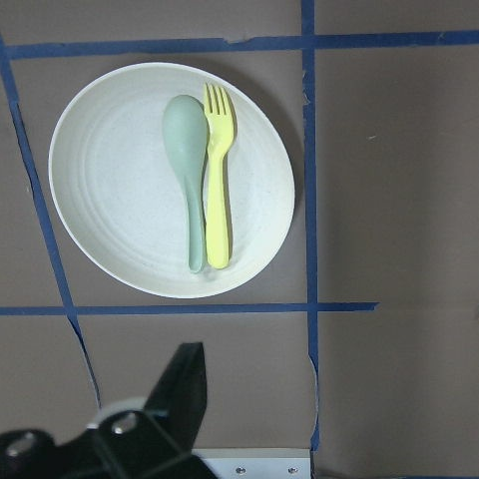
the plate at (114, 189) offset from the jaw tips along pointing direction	24.7cm
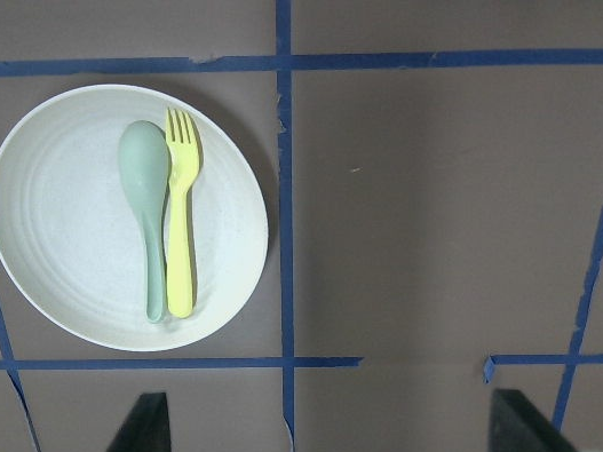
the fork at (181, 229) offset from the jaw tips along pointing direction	24.3cm
